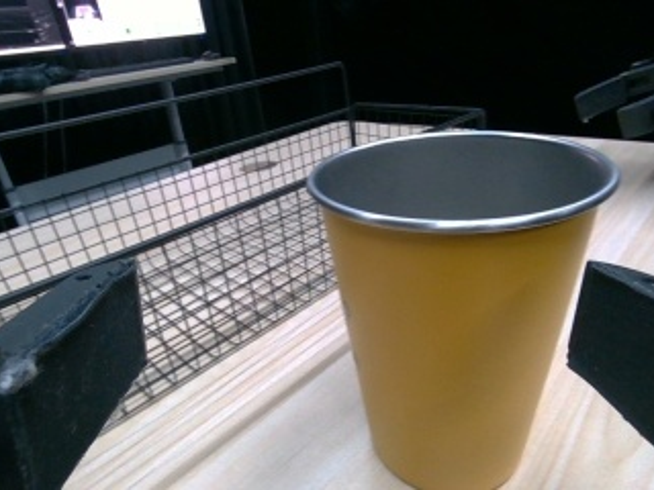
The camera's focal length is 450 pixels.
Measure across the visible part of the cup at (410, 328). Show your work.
True size ≈ 11.8 cm
Edges: (372, 438), (480, 132)
Size in pixels = √((480 − 372)² + (438 − 132)²) = 324 px
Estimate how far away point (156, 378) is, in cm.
22.9
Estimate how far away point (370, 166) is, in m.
0.162
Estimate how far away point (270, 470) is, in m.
0.176
